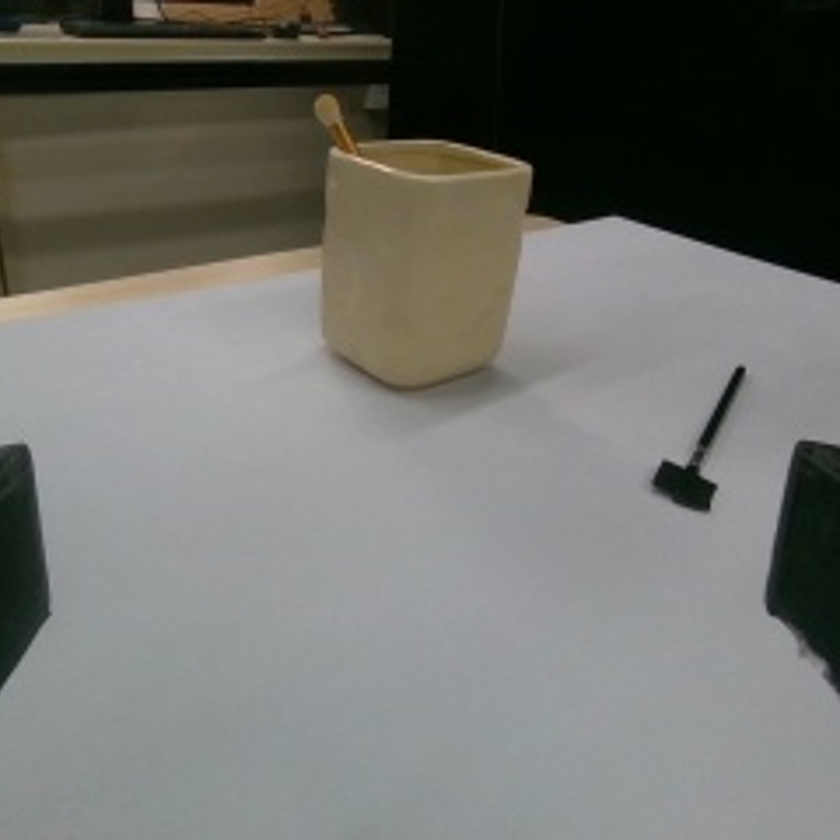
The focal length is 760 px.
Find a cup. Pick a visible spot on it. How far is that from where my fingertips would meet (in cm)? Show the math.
Where the fingertips would meet: at (395, 471), depth ≈ 11.4 cm
Cup: at (425, 197), depth ≈ 34.0 cm
Forward = object depth - fingertip depth = 34.0 - 11.4 = 22.6 cm
Right of the fingertips ≈ 3.3 cm
Down from the fingertips ≈ -10.8 cm
Distance = sqrt(forward^2 + right^2 + down^2) = sqrt(22.6^2 + 3.3^2 + (-10.8)^2) = 25.3 cm
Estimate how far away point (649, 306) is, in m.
0.53
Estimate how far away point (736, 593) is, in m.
0.27
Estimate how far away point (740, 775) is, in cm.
20.7
